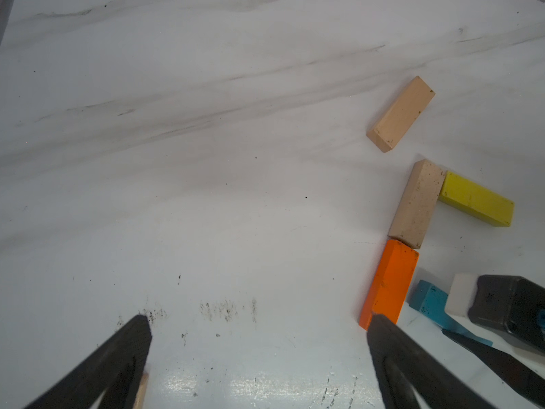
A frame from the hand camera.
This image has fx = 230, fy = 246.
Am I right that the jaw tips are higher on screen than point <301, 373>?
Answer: yes
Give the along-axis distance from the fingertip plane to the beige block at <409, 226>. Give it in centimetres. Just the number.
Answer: 13.5
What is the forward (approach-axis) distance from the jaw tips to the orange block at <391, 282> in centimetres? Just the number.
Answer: 10.4
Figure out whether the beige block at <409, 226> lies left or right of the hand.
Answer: right
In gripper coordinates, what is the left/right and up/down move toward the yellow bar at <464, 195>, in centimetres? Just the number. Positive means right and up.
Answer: [+22.2, -2.1]
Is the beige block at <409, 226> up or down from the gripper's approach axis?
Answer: down
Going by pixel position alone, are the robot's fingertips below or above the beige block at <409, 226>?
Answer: below
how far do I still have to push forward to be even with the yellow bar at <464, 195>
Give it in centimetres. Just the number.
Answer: 16.2
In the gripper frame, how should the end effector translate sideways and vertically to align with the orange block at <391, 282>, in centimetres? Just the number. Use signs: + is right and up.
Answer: [+12.9, -8.2]
